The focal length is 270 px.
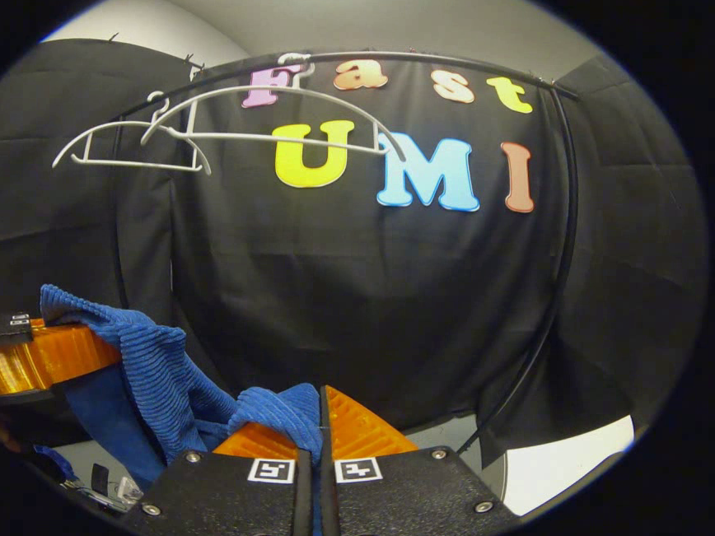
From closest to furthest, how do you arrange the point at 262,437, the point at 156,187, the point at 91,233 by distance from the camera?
1. the point at 262,437
2. the point at 91,233
3. the point at 156,187

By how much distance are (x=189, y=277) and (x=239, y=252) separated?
11.70 inches

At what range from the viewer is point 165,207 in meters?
0.87

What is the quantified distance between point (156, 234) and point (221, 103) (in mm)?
743

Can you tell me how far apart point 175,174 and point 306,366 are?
1113 millimetres

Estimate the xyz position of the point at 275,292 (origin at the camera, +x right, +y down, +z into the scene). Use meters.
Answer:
(-0.293, 0.102, 0.917)

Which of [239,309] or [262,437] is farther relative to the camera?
[239,309]

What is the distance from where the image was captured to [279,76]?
2.783ft

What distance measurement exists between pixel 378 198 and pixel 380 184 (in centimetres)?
5.2

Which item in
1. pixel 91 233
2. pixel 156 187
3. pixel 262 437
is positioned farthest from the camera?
pixel 156 187

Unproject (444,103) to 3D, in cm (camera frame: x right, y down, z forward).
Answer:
(36.4, -70.2, 78.9)

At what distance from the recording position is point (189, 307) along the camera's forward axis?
98.2cm

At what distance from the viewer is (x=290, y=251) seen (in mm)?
895

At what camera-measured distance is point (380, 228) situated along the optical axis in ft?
2.79

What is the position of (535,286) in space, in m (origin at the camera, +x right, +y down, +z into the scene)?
(0.708, 0.078, 0.873)

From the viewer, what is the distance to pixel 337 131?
2.804 ft

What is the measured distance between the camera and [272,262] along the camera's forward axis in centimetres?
90.8

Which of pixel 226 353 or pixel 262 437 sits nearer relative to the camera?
pixel 262 437

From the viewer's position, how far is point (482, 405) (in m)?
1.01

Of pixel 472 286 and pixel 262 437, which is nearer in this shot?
pixel 262 437

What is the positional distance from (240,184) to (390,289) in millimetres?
708

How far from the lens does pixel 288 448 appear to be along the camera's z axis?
0.08 metres

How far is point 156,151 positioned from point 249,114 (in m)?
0.44
